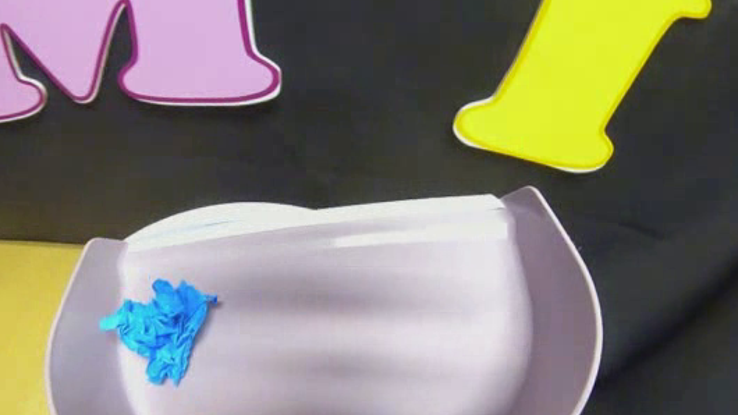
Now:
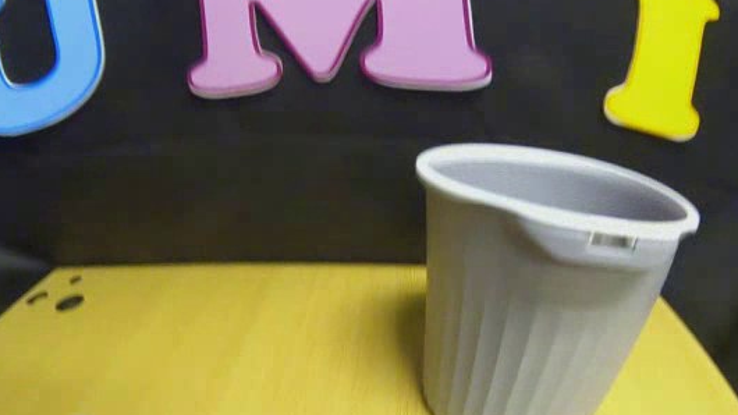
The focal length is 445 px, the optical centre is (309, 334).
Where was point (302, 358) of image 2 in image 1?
hidden
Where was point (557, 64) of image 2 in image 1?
[392, 63]
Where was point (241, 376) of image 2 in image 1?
[33, 404]
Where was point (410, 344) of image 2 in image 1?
hidden
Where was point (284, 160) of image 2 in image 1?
[72, 180]
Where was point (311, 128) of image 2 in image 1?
[88, 149]
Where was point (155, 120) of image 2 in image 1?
out of view
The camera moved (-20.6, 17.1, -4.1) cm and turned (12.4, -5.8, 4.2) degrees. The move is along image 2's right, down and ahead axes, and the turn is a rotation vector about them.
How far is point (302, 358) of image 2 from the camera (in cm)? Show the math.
Same point in image 1: hidden, so can't triangulate
Depth ≈ 53.7 cm
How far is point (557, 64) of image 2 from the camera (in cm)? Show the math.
Same point in image 1: (392, 63)
Lens distortion: too large to triangulate
Depth ≈ 37.0 cm
